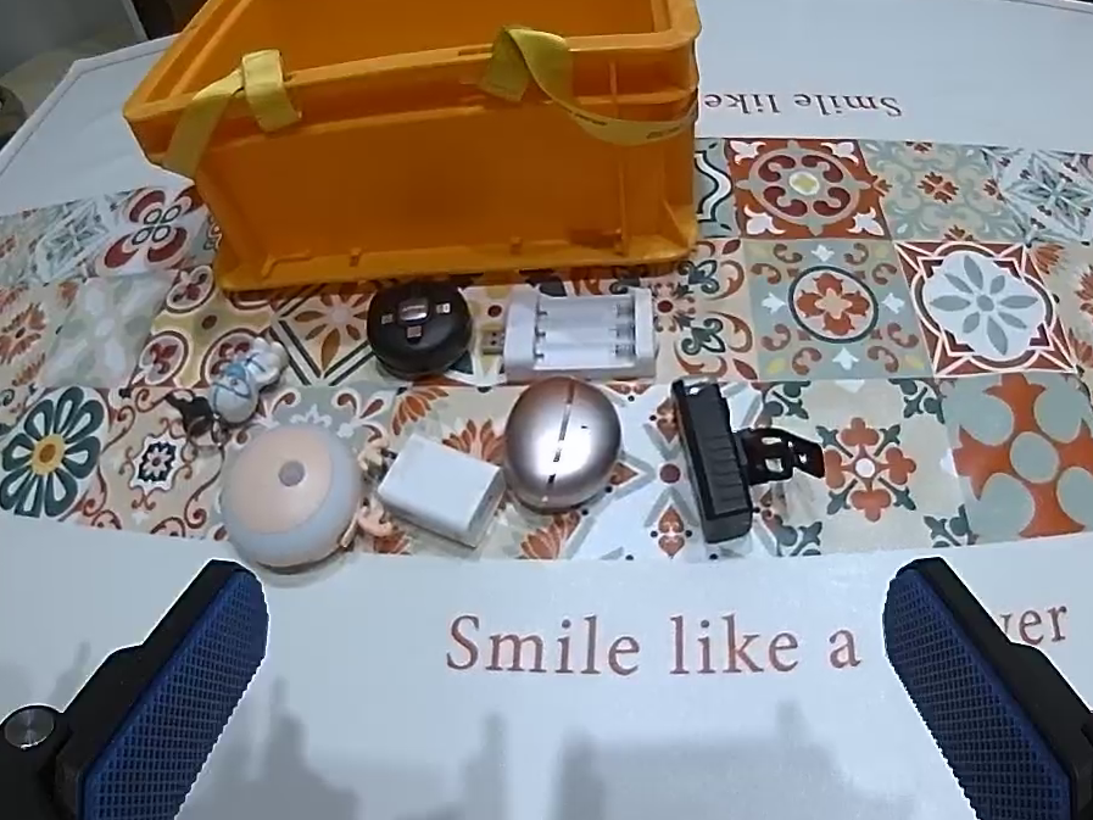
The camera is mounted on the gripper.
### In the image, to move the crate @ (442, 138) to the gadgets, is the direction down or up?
down

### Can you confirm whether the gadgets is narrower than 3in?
yes

